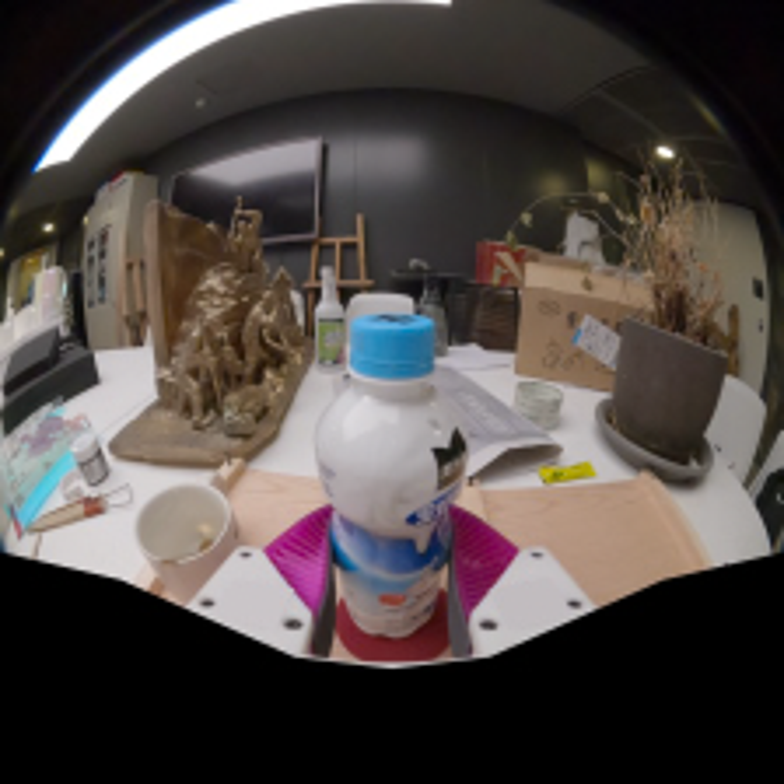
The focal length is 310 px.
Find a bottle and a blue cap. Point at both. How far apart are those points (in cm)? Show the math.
Bottle: at (390, 460), depth ≈ 8.8 cm
Blue cap: at (386, 348), depth ≈ 8.9 cm
Offset across the image ≈ 3.3 cm
Depth offset = 8.9 − 8.8 = 0.1 cm
Distance = √(offset across the image² + depth offset²) = √(3.3² + 0.1²) = 3.3 cm
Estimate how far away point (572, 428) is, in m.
0.452
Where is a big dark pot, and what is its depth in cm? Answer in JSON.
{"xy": [652, 372], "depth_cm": 29.7}
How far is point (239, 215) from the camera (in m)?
0.456
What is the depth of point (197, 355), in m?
0.348
